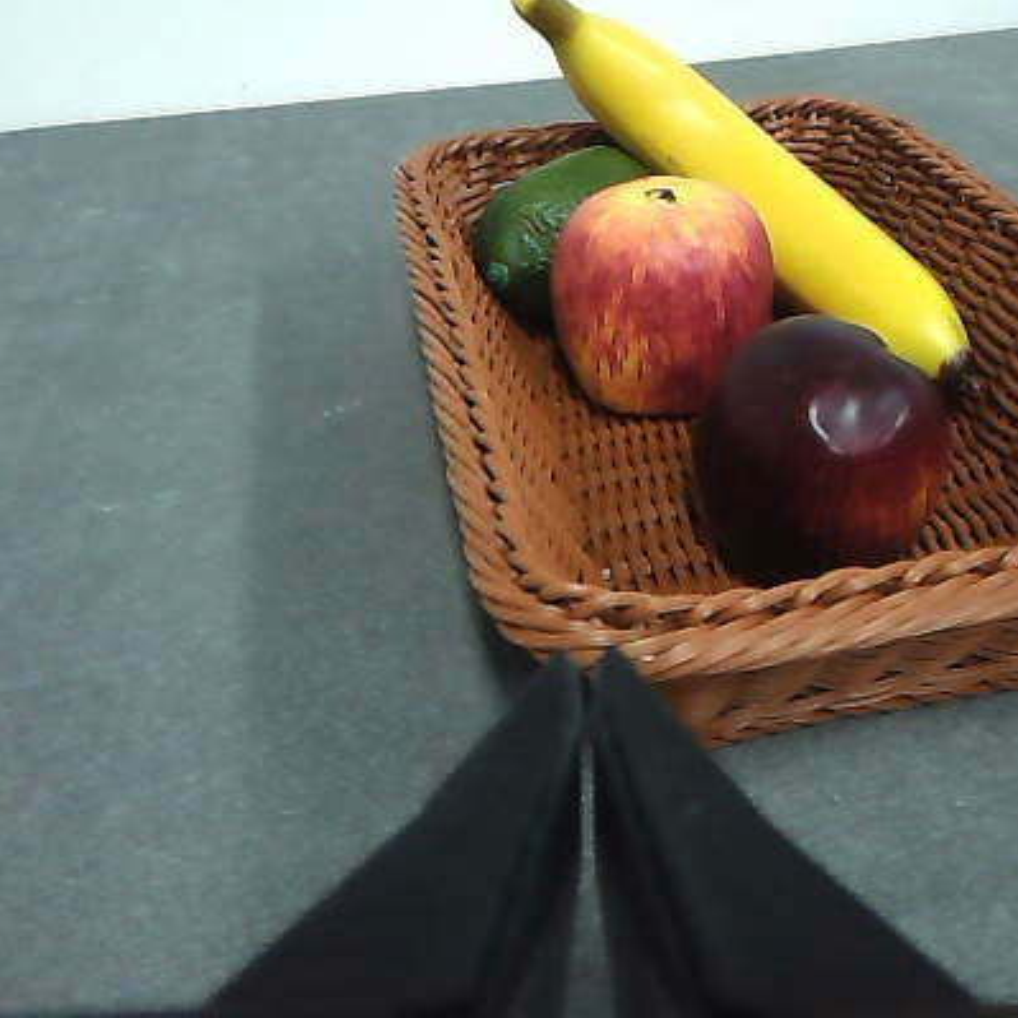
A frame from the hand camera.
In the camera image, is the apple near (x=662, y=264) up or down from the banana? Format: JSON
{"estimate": "down"}

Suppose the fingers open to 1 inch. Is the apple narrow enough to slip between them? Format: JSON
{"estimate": false}

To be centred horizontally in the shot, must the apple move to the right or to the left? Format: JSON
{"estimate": "left"}

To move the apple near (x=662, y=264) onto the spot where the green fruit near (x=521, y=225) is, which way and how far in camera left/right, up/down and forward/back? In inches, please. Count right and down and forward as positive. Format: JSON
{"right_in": -1.7, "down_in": -0.8, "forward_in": 2.4}

